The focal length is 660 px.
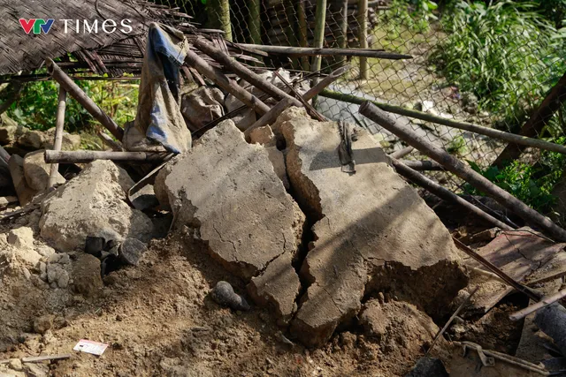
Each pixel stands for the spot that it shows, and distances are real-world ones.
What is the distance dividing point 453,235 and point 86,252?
2.16 m

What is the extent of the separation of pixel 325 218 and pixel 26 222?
1.64m

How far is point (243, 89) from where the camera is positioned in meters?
4.23

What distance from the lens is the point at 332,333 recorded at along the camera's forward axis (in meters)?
3.13

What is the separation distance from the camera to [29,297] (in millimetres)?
3086

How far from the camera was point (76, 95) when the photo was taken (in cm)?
431

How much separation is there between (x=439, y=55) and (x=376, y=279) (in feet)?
18.5

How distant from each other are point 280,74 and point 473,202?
1.57m

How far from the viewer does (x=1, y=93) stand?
19.7ft

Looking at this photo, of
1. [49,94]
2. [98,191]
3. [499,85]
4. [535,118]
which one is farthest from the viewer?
[499,85]

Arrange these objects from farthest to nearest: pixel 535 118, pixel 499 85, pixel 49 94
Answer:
pixel 499 85
pixel 49 94
pixel 535 118

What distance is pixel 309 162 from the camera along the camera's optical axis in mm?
3479

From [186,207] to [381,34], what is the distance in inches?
240

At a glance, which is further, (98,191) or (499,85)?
(499,85)

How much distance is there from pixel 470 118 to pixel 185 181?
4.54 m

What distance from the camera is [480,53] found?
25.3 ft

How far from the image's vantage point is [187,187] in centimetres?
344

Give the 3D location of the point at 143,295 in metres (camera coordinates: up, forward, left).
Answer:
(-0.51, 3.15, 0.66)

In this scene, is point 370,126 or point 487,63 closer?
point 370,126

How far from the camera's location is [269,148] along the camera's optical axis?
366cm

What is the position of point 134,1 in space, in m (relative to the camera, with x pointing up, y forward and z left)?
(1.53, 5.40, 1.21)

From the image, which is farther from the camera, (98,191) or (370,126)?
(370,126)

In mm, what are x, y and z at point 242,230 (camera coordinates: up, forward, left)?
(-208, 3256, 198)
